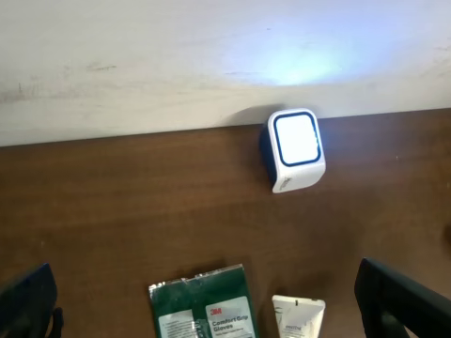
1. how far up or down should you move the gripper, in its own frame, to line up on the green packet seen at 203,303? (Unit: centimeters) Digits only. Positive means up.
-29.2
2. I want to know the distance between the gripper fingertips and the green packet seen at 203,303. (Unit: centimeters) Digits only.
37.7
